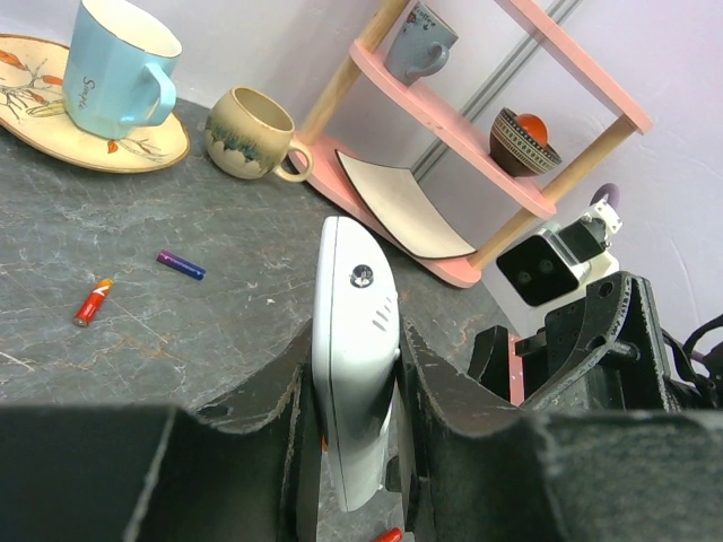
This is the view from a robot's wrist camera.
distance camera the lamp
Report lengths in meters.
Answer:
I don't see any lamp in this image.
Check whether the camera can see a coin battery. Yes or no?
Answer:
no
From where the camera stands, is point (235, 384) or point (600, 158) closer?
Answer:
point (235, 384)
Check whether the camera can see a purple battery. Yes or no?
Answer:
yes
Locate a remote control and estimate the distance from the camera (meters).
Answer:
(349, 254), 0.105 m
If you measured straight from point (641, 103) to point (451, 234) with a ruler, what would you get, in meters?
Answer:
0.367 m
